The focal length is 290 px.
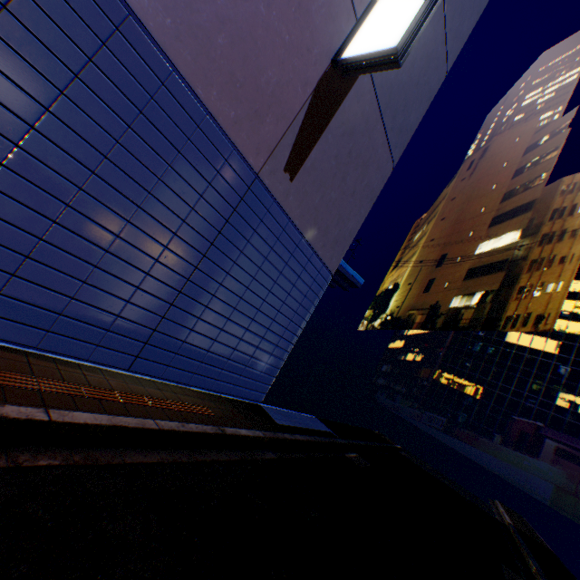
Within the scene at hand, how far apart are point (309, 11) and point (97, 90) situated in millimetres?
4524

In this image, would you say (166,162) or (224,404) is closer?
(166,162)

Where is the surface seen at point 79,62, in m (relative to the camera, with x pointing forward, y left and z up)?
(3.54, 2.57, 2.78)

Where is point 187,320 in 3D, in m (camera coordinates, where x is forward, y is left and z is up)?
(5.82, 2.06, -0.61)

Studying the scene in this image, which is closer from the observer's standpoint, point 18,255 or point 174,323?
point 18,255

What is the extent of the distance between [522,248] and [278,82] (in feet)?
86.5

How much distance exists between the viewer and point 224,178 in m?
5.45

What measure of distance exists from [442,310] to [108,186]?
31.5 meters

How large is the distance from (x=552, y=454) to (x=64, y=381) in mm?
106764

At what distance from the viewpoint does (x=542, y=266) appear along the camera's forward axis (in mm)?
20750

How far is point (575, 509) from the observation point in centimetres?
6669

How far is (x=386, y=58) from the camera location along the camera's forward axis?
5652 mm

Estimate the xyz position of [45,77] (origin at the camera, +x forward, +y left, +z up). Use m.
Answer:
(3.37, 2.84, 2.47)

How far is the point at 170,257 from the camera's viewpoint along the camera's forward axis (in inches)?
203

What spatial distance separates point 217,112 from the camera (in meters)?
4.98

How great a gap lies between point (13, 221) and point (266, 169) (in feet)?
13.9

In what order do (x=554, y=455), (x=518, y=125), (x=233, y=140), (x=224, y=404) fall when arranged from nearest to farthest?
1. (x=233, y=140)
2. (x=224, y=404)
3. (x=518, y=125)
4. (x=554, y=455)

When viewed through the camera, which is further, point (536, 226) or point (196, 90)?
point (536, 226)

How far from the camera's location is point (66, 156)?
372 centimetres

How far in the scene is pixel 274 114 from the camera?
19.2 ft

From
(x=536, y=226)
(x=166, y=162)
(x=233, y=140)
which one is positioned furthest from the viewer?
(x=536, y=226)

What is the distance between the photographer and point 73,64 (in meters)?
3.51

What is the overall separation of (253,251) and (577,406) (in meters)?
106
